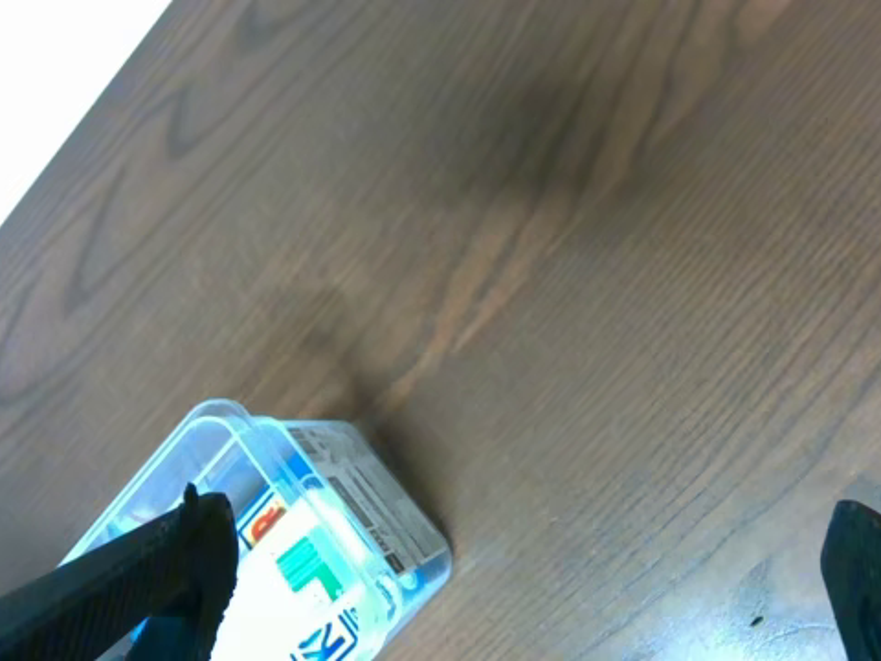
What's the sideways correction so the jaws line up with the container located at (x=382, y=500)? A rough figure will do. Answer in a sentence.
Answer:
The lateral move that lines the hand up with the container located at (x=382, y=500) is 76 mm left.
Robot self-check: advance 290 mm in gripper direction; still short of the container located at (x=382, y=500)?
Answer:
No
